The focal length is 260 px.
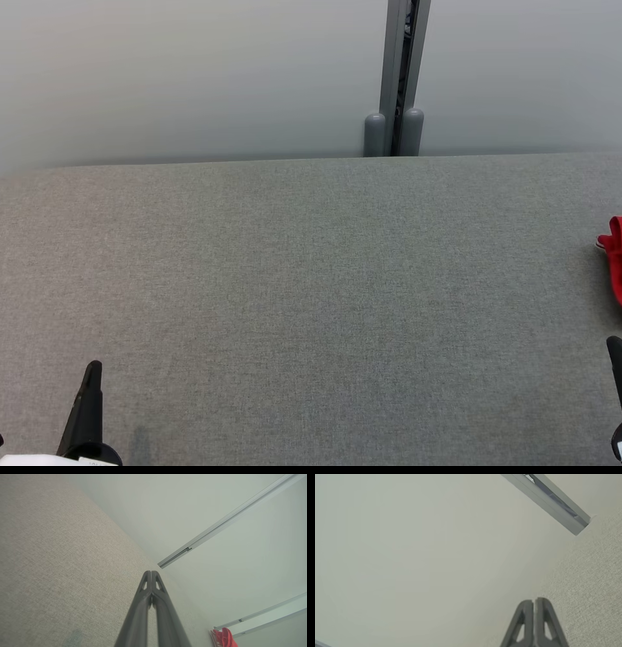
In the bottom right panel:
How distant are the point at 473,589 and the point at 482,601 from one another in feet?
0.189

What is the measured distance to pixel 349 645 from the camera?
117.5 cm

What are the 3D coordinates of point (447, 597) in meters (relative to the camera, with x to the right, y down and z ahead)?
(-0.072, 0.129, 0.950)

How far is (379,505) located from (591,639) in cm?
73.5

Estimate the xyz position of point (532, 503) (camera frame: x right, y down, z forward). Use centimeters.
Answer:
(17.5, -16.0, 72.3)

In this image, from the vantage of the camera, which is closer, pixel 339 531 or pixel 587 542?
pixel 587 542

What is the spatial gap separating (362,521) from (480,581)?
387 mm

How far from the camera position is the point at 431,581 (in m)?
0.928

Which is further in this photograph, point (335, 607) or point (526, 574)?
point (335, 607)

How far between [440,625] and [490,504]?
513 millimetres

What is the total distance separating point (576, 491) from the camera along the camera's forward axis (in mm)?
680

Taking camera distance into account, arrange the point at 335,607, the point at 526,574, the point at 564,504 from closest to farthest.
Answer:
1. the point at 564,504
2. the point at 526,574
3. the point at 335,607

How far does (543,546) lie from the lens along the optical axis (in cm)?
77.4

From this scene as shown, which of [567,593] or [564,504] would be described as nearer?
[567,593]

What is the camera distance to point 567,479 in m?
0.673

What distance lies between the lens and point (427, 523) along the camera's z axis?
0.827 metres

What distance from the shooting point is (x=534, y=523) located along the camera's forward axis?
0.746 meters

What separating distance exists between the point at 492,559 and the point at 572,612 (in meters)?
0.553

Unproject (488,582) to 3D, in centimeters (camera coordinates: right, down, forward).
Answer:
(6.7, 7.4, 88.3)

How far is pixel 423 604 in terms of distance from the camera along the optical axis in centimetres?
99.0

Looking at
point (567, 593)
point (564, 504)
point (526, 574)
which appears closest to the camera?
point (567, 593)

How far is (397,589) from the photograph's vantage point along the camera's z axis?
977mm

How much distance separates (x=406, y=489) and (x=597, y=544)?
1.931 ft
